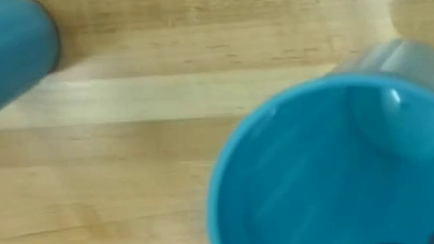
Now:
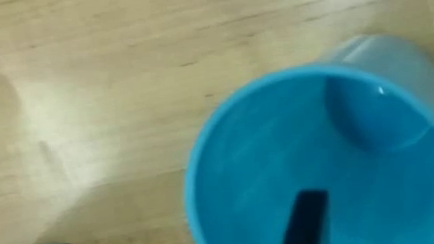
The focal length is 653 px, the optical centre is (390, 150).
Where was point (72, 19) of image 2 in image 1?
out of view
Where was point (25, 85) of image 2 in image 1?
out of view
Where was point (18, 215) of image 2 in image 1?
out of view
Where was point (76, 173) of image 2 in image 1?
out of view
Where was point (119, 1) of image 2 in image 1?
out of view
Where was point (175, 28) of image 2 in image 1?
out of view
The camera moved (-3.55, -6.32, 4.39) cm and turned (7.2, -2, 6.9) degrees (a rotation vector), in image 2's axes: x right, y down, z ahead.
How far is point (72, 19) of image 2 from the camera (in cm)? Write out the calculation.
In image 1: out of view, so can't triangulate
Depth by eye ≈ 28.4 cm
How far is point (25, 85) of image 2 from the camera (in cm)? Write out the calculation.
In image 1: out of view, so can't triangulate
Depth by eye ≈ 29.7 cm
